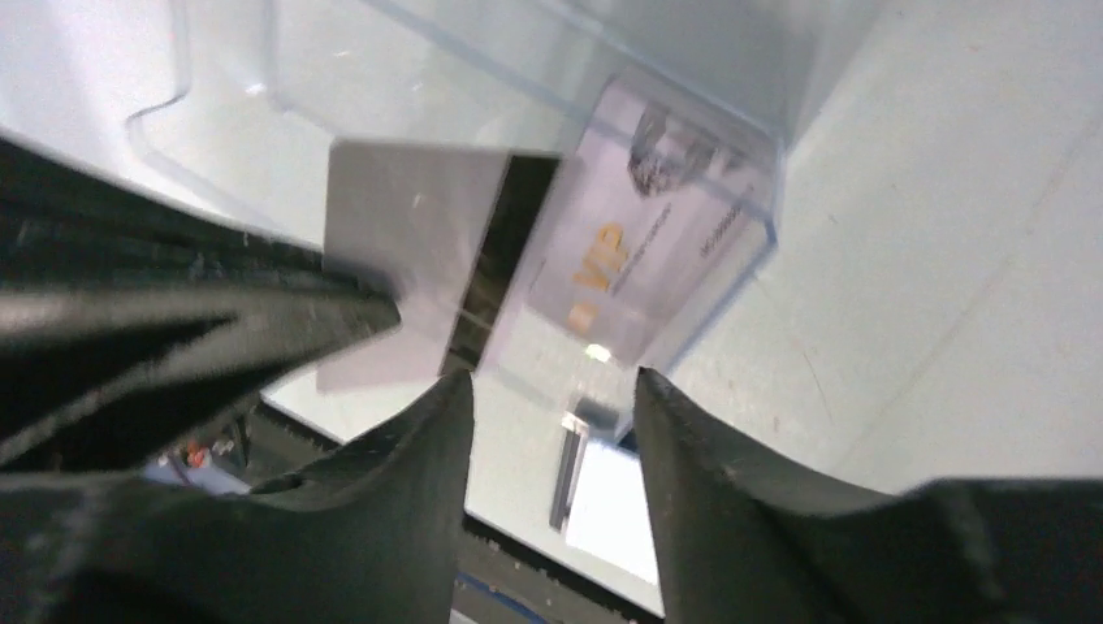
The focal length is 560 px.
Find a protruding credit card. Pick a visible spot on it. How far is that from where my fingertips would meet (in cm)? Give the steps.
Where the fingertips would meet: pixel (554, 379), depth ≈ 14.9 cm
Protruding credit card: pixel (671, 189), depth ≈ 16.6 cm
Forward = object depth − fingertip depth = 16.6 − 14.9 = 1.7 cm
Right of the fingertips ≈ 3.5 cm
Down from the fingertips ≈ -5.4 cm
Distance = √(forward² + right² + down²) = √(1.7² + 3.5² + (-5.4)²) = 6.7 cm
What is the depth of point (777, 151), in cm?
17.4
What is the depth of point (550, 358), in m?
0.261
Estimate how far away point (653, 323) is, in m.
0.195
